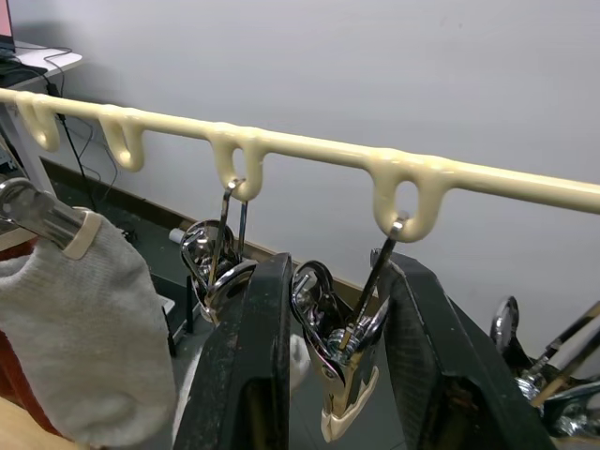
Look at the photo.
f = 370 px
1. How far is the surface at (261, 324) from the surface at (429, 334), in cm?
around 3.1 centimeters
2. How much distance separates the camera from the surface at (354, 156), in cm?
around 7.9 centimeters
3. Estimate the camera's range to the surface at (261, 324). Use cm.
around 6.8 centimeters
